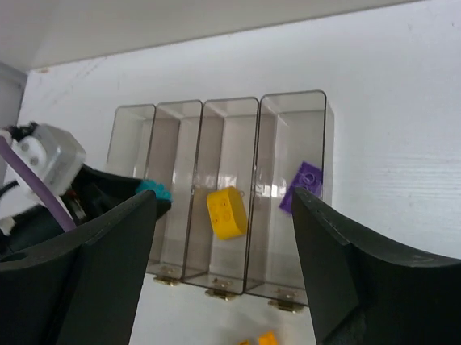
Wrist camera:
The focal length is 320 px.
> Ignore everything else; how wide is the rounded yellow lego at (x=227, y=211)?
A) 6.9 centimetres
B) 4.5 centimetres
B
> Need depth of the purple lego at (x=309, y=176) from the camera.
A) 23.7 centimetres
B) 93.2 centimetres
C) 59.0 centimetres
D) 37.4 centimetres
D
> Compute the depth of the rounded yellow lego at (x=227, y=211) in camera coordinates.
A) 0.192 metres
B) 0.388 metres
B
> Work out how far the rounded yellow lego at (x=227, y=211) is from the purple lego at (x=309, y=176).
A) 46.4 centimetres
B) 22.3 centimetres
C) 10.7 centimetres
C
